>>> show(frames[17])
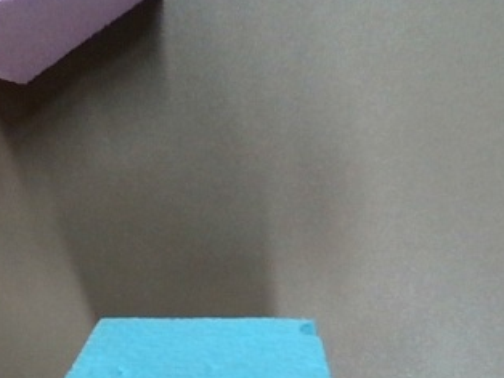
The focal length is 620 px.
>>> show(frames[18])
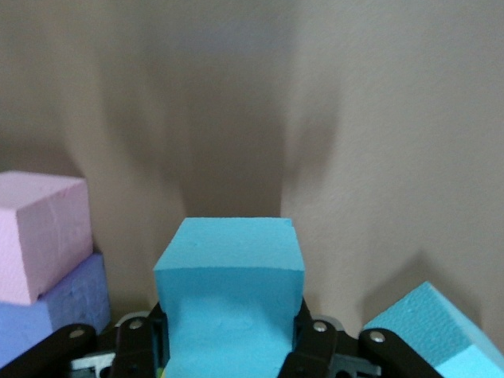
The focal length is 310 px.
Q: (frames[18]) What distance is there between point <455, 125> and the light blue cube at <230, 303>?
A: About 0.164 m apart.
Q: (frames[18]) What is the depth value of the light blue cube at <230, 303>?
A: Its depth is about 0.122 m.
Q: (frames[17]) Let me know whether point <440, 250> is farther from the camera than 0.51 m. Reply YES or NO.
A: NO.
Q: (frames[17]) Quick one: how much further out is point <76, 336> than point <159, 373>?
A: My estimate is 0.094 m.
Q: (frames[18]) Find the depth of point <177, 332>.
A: It's roughly 0.125 m from the lens.
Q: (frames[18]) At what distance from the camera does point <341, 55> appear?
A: Roughly 0.176 m from the viewpoint.
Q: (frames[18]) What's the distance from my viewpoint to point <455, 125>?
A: It's 0.180 m away.
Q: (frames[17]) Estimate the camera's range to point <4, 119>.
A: Approximately 0.223 m.
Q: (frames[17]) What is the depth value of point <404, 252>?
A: It's about 0.214 m away.
